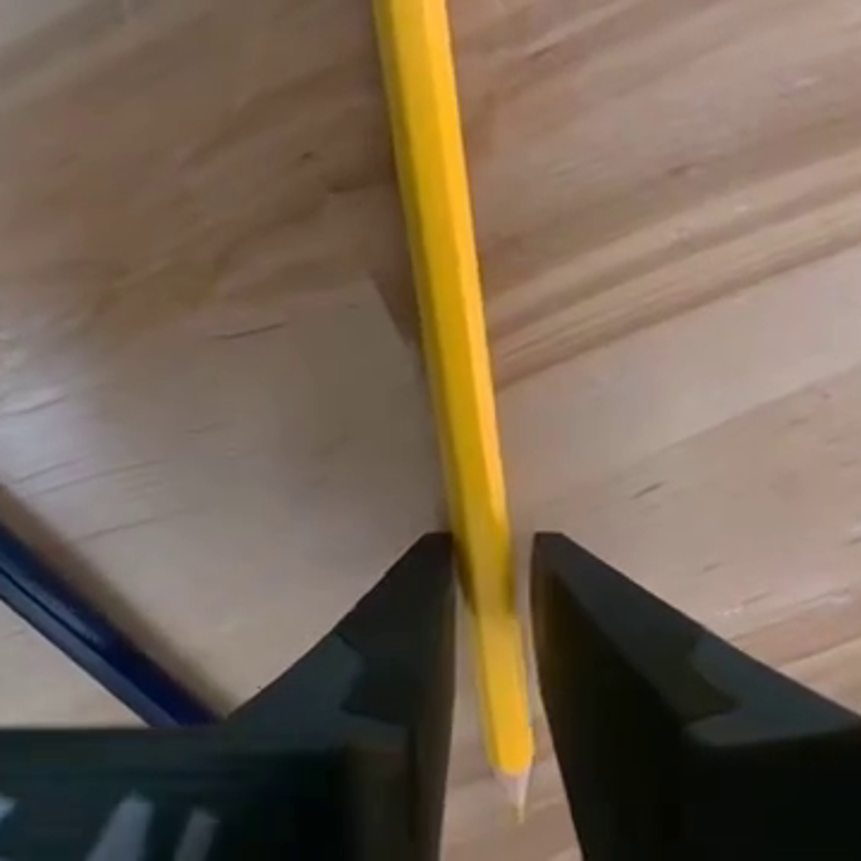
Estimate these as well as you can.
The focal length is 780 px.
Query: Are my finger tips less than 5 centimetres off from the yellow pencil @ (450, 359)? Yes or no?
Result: Yes
